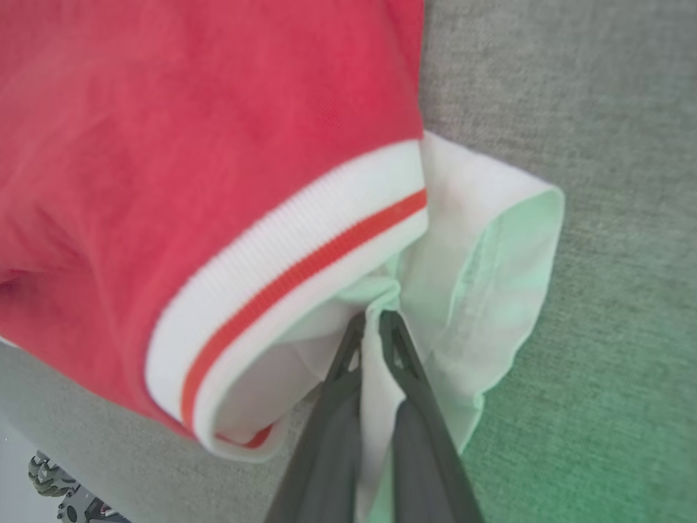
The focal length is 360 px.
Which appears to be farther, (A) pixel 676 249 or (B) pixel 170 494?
(B) pixel 170 494

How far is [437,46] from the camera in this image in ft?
0.301

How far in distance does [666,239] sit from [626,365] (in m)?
0.031

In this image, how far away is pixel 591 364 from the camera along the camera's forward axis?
86 mm

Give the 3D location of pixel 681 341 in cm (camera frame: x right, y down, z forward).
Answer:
(7.7, 1.9, 7.8)

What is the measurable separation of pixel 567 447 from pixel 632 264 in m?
0.050

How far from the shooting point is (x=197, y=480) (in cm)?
15.6

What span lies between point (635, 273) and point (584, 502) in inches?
2.47

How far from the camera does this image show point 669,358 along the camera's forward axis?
0.079 meters

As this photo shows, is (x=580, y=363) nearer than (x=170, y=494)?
Yes

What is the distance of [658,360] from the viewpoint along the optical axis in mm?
80

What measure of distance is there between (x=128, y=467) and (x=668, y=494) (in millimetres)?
213

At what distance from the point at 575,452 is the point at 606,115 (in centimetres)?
8.5

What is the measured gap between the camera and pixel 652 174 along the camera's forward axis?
7.7 cm

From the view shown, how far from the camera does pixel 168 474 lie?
0.540ft

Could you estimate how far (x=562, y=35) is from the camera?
0.081 metres

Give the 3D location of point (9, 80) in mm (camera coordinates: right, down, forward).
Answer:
(-146, -78, 153)

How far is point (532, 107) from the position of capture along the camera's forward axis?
8.5 cm

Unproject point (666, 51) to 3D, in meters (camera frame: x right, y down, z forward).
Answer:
(0.071, -0.047, 0.073)

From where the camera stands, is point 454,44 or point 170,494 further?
point 170,494
